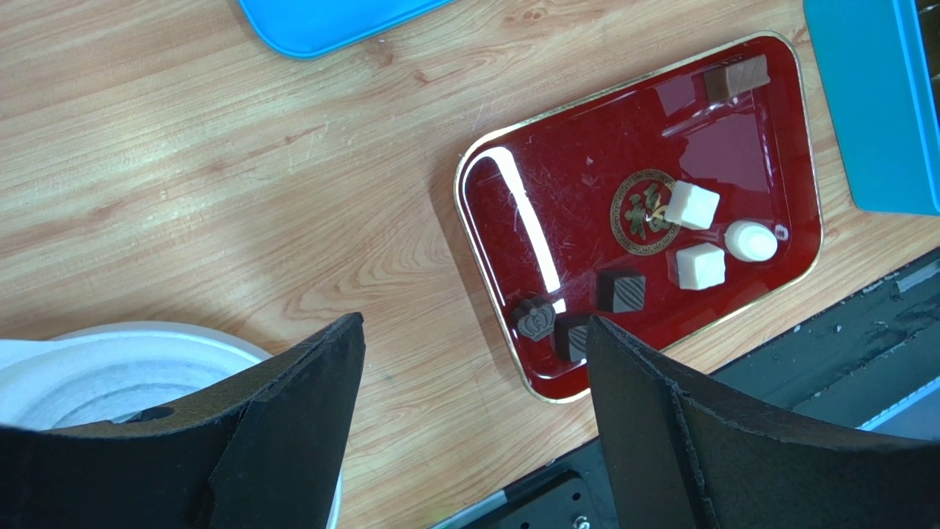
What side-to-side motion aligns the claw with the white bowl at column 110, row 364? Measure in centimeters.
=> left 17.5
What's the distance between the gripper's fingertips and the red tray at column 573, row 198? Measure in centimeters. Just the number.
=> 16.5
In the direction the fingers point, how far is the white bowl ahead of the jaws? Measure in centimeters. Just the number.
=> 2.7
